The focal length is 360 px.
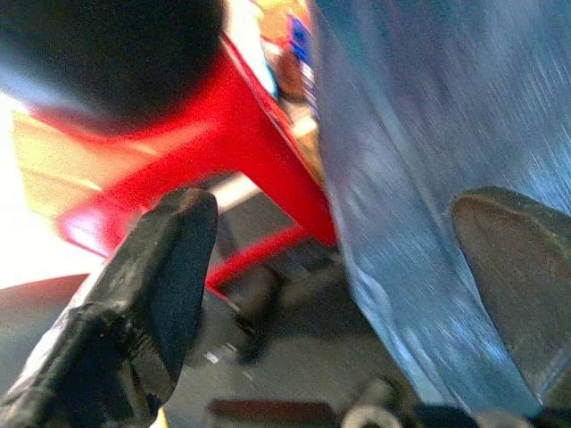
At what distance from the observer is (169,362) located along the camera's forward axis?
0.07 m

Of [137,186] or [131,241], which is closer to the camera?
[131,241]

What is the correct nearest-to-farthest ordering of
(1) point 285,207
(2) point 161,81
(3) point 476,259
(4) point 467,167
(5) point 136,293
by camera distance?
(5) point 136,293 → (3) point 476,259 → (4) point 467,167 → (2) point 161,81 → (1) point 285,207

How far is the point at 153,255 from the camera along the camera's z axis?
0.213ft

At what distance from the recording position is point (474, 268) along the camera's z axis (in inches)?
3.66

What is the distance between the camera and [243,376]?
74.9 centimetres

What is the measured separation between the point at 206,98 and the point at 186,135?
1.51 inches

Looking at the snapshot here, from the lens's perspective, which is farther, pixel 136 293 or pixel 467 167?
pixel 467 167

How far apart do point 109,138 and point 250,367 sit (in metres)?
0.59

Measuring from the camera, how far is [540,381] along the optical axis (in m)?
0.07

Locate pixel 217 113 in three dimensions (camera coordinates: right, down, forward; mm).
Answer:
(-61, -86, 323)

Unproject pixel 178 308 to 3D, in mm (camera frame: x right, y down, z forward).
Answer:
(-21, 19, 70)

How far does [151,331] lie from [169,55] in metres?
0.26

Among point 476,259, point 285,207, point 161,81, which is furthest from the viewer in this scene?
point 285,207

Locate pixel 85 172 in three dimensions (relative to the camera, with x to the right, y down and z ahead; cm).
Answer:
(-18.7, -3.4, 33.5)

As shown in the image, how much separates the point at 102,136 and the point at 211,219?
0.28 metres

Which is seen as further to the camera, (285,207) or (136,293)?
(285,207)

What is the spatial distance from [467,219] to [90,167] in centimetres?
33.3

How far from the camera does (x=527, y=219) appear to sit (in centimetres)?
7.4

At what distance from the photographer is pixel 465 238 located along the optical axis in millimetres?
96

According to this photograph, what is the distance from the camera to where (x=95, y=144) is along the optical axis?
1.097ft

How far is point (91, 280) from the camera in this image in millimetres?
62
